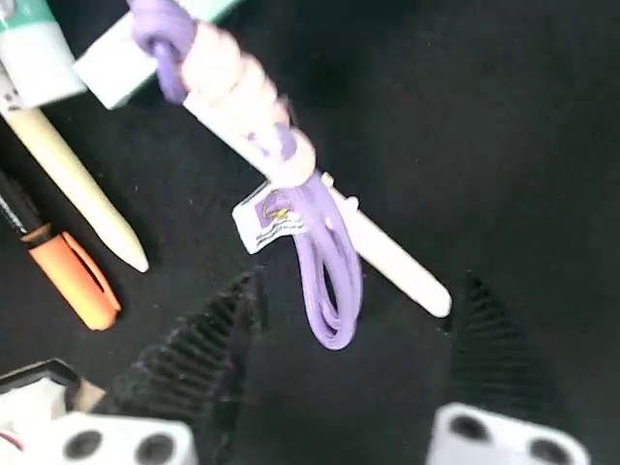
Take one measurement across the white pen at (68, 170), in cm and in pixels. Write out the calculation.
Physical size: about 1.2 cm
Endpoints: (54, 183), (80, 161)
Size in the image = sqrt((80 - 54)^2 + (183 - 161)^2) = 34 px
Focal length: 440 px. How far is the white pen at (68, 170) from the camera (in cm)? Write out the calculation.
Depth = focal length * physical size / size in the image = 440 * 1.2 / 34 = 15.5 cm
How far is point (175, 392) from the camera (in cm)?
8.3
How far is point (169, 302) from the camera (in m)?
0.184
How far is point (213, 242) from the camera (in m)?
0.176
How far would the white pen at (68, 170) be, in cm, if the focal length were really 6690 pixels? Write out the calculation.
Depth = focal length * physical size / size in the image = 6690 * 1.2 / 34 = 236.1 cm
